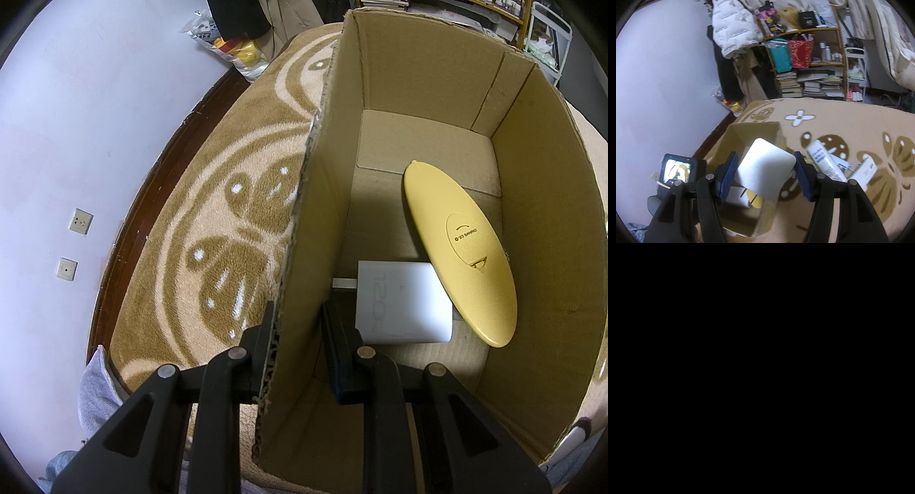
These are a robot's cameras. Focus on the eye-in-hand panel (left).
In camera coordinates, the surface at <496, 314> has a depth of 98 millimetres.
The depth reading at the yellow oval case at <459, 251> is 120 millimetres.
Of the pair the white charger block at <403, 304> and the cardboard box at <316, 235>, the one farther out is the white charger block.
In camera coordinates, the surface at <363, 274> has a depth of 138 millimetres.
